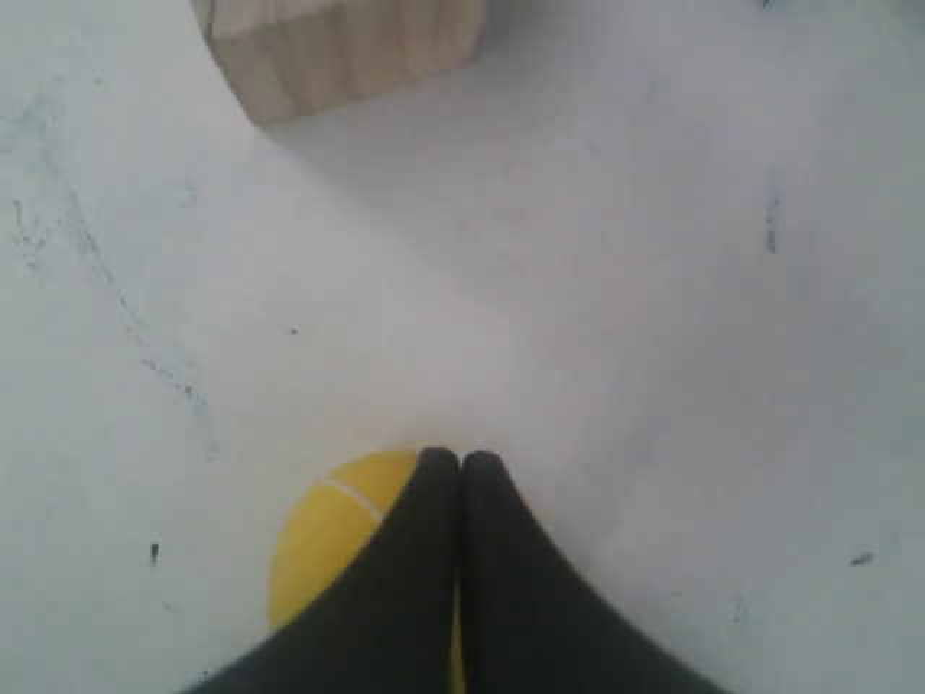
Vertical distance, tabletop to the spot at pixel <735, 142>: 0 centimeters
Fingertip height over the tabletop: 8 centimeters
